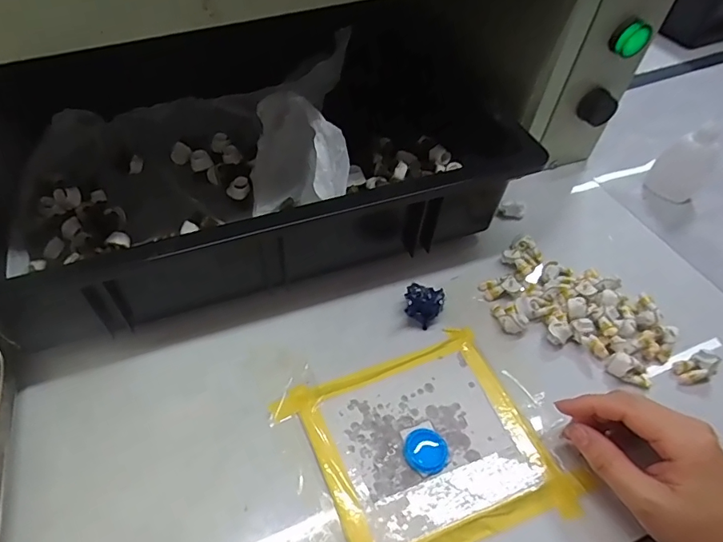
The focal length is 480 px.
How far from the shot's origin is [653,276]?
53.0cm

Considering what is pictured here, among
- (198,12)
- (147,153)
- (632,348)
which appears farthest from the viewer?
(147,153)

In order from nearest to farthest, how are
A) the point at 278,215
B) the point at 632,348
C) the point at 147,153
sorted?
the point at 632,348
the point at 278,215
the point at 147,153

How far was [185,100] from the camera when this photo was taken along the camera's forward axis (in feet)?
1.65

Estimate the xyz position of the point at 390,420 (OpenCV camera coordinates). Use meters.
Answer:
(0.020, 0.109, 0.351)

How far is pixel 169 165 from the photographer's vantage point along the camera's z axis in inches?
18.86

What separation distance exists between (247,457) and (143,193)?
278 millimetres

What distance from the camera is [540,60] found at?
424 mm

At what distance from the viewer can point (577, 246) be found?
614 millimetres

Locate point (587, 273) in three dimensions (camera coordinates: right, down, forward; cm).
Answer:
(19.7, 0.2, 44.1)

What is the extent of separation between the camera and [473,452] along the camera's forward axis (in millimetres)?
342

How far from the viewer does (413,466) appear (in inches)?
12.96

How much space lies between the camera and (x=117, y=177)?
463 millimetres

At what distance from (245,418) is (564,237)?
46.0 cm

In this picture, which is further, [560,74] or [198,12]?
[560,74]

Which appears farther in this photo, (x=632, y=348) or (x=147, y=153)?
(x=147, y=153)

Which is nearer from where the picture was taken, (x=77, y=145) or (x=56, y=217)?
(x=56, y=217)

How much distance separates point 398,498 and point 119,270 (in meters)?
0.32

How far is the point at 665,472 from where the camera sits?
11.60 inches

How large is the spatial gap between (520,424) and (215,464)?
221 millimetres

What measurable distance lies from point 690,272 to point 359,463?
1.183 feet

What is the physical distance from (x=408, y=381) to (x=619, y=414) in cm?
13.7

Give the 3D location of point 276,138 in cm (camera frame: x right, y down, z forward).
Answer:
(-7.8, -11.9, 42.2)
